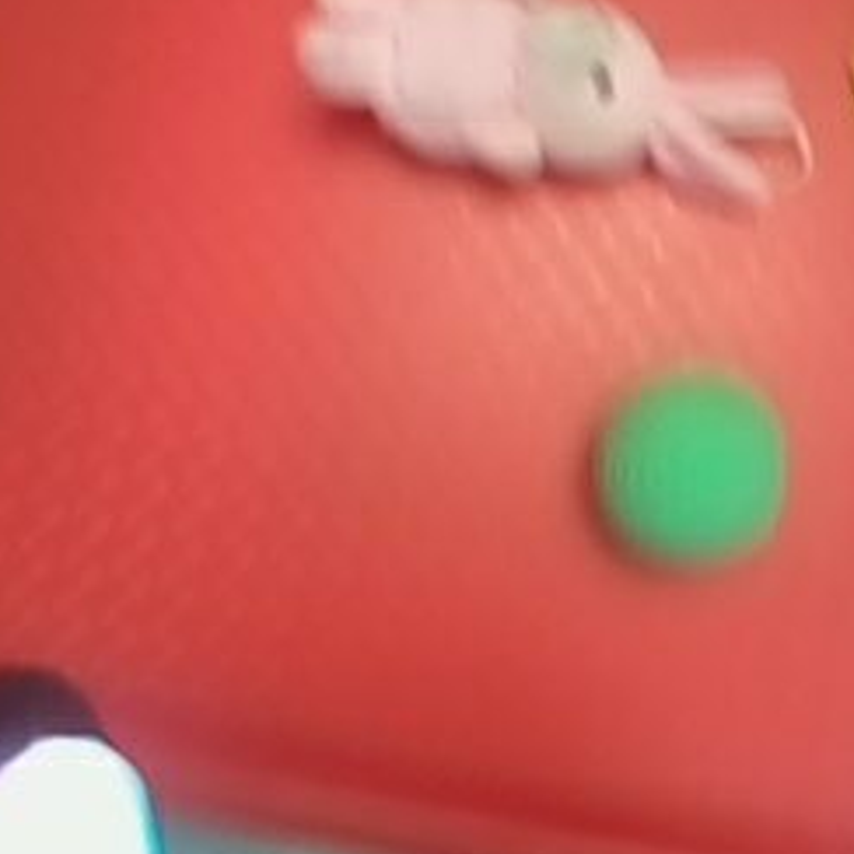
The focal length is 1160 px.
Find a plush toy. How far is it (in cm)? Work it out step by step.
Position in the image: (512, 75)
Edges: (317, 9), (803, 130)
Apparent span = sqrt((803 - 317)**2 + (130 - 9)**2) = 501 px
Physical span ~ 11.1 cm
Depth = focal length * physical span / apparent span = 1160 * 11.1 / 501 = 25.7 cm
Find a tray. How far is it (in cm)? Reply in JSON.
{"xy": [124, 379], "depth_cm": 26.0}
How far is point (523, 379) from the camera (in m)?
0.27
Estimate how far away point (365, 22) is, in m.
0.24
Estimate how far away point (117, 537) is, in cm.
25.6
